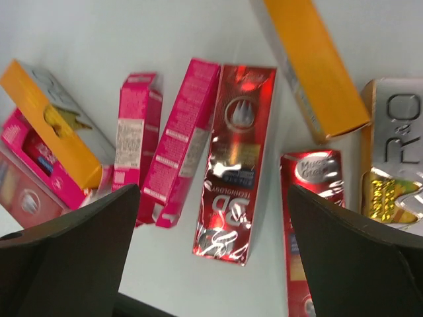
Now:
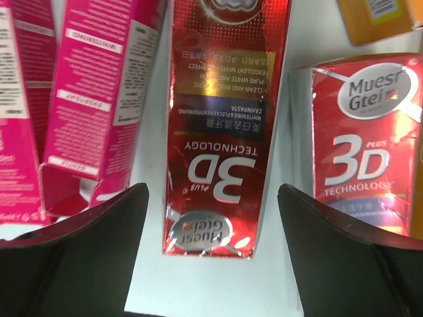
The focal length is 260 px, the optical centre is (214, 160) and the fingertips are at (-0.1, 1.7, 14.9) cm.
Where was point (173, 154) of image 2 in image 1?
[205, 193]
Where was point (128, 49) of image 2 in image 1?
[191, 139]
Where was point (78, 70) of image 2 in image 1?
[167, 147]
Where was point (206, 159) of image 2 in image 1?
[223, 198]
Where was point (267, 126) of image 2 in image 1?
[255, 182]
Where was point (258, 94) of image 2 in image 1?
[252, 165]
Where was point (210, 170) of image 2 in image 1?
[224, 204]
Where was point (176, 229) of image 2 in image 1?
[202, 238]
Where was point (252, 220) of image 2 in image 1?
[246, 238]
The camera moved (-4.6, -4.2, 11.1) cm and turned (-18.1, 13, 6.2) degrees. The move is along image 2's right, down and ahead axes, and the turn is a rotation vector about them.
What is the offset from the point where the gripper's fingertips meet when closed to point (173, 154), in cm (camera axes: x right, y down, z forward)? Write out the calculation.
In image 1: (205, 193)
Lens distortion: small
Corrected for the turn = (205, 193) rotated by (18.1, -13, -6.2) degrees = (143, 114)
Shift in y = 114 - 154 = -40 px
Pixels from centre = 114 - 160 = -46 px
Depth = (focal length * move down - pixels from centre * move ahead) / shift = (260 * (-4.2) - (-46) * 11.1) / (-40) = (-1092 - (-510.6)) / (-40) = -581.4 / (-40) = 14.5 cm
Right of the camera = (x - centre x) * depth / focal length = (173 - 214) * 14.5 / 260 = -2.3 cm
Down from the camera = (y - centre y) * depth / focal length = (154 - 160) * 14.5 / 260 = -0.3 cm
Offset = (right, down, depth) - fingertips = (-2.3, -0.3, 14.5) - (-0.1, 1.7, 14.9) = (-2.2, -2.0, -0.4) cm
Between the fingers? maybe
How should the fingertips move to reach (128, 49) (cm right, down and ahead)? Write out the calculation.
In image 1: (191, 139)
Lens distortion: small, but the point shifts too little to triangulate reliably
Depth by eye ≈ 13.0 cm
Right of the camera = (x - centre x) * depth / focal length = (128 - 214) * 13.0 / 260 = -4.3 cm
Down from the camera = (y - centre y) * depth / focal length = (49 - 160) * 13.0 / 260 = -5.5 cm
Offset = (right, down, depth) - fingertips = (-4.3, -5.5, 13.0) - (-0.1, 1.7, 14.9) = (-4.2, -7.2, -1.9) cm
Between the fingers? no
